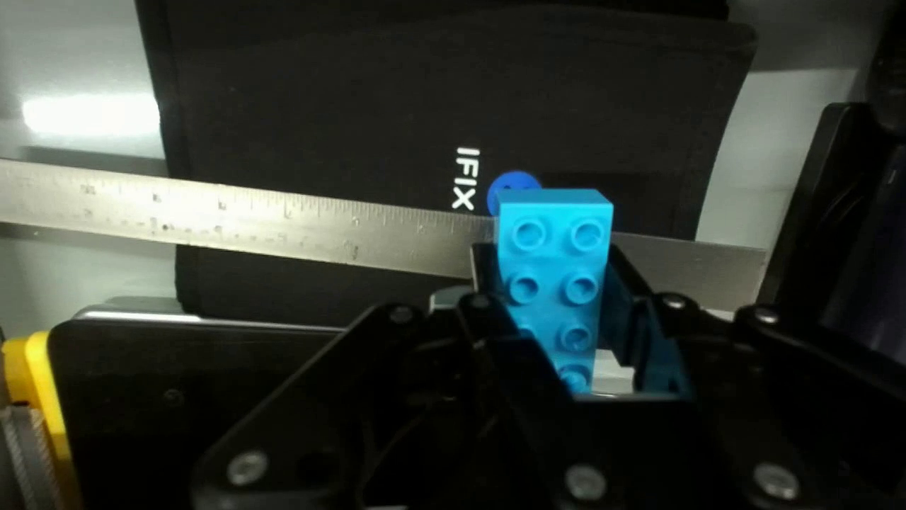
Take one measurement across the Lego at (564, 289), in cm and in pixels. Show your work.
Actual span ~ 2.9 cm
Edges: (501, 287), (600, 291)
Span in the image = sqrt((600 - 501)**2 + (291 - 287)**2) = 99 px
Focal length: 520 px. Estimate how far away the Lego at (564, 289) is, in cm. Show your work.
Depth = focal length * actual span / span in the image = 520 * 2.9 / 99 = 15.2 cm
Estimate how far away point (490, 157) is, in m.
0.205
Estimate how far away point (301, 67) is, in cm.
19.6
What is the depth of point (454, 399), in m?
0.122
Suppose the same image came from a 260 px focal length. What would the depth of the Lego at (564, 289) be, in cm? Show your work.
Depth = focal length * actual span / span in the image = 260 * 2.9 / 99 = 7.6 cm
